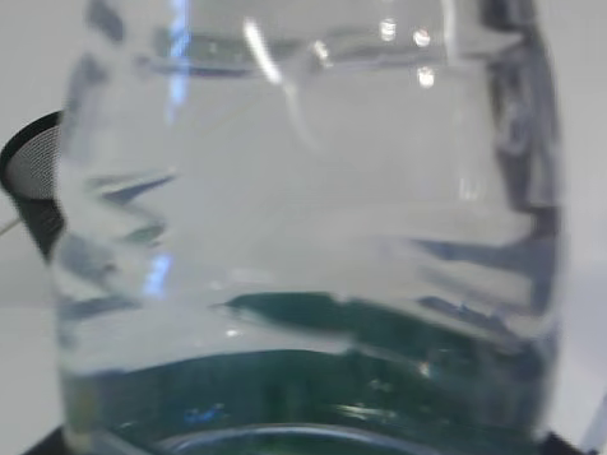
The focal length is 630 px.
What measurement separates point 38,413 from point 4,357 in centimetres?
5.1

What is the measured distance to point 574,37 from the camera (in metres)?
0.570

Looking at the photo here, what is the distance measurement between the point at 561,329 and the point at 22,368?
1.068ft

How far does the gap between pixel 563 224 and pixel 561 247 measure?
0.021 m

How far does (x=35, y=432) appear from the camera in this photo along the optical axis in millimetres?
358

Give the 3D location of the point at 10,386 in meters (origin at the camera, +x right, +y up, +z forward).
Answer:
(-0.177, -0.096, 0.378)

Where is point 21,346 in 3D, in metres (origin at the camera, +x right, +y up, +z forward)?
(-0.179, -0.075, 0.397)

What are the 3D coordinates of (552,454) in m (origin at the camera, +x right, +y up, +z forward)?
(0.033, -0.030, 0.085)

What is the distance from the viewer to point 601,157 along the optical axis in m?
0.467

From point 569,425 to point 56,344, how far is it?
30.3 centimetres

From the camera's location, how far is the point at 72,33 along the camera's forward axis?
64.3 cm

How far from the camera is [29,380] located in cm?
38.0

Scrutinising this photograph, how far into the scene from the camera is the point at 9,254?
44.9 cm

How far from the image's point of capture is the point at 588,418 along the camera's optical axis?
34.0 centimetres

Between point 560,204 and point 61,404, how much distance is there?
34.6 cm

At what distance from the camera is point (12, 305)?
419mm

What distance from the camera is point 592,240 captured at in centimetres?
41.8
